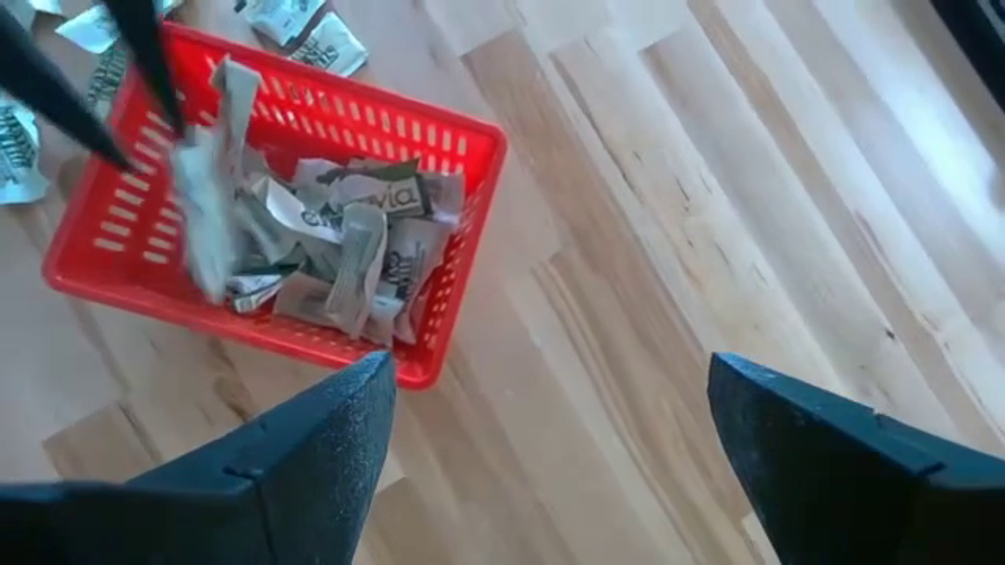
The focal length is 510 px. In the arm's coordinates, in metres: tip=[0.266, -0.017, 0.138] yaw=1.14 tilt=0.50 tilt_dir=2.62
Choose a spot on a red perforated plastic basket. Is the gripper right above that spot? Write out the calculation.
Red perforated plastic basket: pixel (325, 116)
Going straight down, the gripper lands at: (516, 362)
Error right in the image ≈ -0.088 m
Error up in the image ≈ 0.107 m
Image right, in the arm's axes = (cos(yaw), sin(yaw)) = (cos(1.14), sin(1.14)) = (0.418, 0.909)
Image up, in the arm's axes = (-sin(yaw), cos(yaw)) = (-0.909, 0.418)
Move = error right × image right + error up × image up = -0.088 × (0.418, 0.909) + 0.107 × (-0.909, 0.418) = (-0.134, -0.035) m
Goal = tip + move = (0.266, -0.017) + (-0.134, -0.035) = (0.132, -0.052) m
Length of the move = √((-0.134)² + (-0.035)²) = 0.138 m
Lined up (within 0.02 m)? 0.138 ≥ 0.02, so no
